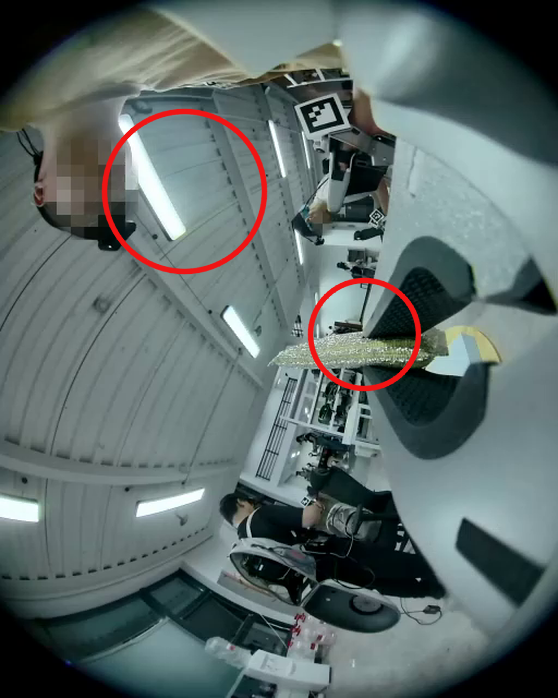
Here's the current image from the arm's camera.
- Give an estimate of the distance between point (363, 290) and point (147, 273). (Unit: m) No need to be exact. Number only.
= 6.8
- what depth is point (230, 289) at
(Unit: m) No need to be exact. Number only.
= 2.6
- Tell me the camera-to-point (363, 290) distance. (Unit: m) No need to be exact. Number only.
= 6.0
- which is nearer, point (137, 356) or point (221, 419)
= point (137, 356)
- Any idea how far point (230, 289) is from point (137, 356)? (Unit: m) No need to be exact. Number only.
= 1.7
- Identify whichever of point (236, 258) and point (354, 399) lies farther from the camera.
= point (354, 399)
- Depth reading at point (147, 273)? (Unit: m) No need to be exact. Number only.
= 1.3
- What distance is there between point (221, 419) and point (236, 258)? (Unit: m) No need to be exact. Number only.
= 2.9
